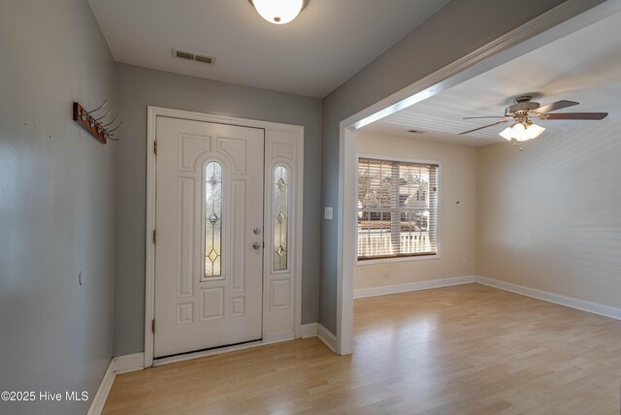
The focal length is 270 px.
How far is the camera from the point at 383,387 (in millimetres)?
2141

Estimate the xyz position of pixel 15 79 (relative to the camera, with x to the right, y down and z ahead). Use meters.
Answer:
(-1.02, -0.44, 0.94)

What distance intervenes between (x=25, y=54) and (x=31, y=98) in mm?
152

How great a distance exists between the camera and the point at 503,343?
113 inches

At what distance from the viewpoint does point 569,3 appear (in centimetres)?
108

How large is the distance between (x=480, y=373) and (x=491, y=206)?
3.73 meters

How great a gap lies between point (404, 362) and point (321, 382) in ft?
2.73

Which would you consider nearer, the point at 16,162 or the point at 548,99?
the point at 16,162

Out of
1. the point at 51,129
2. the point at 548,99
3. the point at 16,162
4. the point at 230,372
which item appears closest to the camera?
the point at 16,162

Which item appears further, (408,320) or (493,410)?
(408,320)

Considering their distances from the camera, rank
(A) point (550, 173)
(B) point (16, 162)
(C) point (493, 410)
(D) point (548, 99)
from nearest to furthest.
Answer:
1. (B) point (16, 162)
2. (C) point (493, 410)
3. (D) point (548, 99)
4. (A) point (550, 173)

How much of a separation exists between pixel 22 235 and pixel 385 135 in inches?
174

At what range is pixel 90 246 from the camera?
1.75 m

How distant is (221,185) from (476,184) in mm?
4979

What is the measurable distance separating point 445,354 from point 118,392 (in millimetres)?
2827

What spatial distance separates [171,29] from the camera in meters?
1.92

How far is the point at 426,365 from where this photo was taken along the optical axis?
8.07ft

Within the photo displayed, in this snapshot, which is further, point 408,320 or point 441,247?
point 441,247

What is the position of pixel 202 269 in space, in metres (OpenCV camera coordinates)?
(-1.04, 0.59, 2.61)

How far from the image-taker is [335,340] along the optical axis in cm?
270

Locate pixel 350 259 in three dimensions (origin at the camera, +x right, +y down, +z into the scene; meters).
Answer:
(0.40, 0.51, 2.69)

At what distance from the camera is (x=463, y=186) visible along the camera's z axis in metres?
5.24

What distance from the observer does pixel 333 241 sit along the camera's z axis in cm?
282
